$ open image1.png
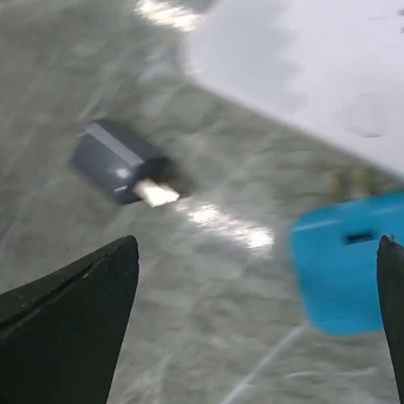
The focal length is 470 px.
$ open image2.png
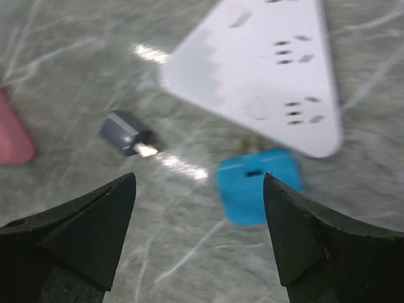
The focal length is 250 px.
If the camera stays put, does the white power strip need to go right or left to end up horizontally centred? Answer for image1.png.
left
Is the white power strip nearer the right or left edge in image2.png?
right
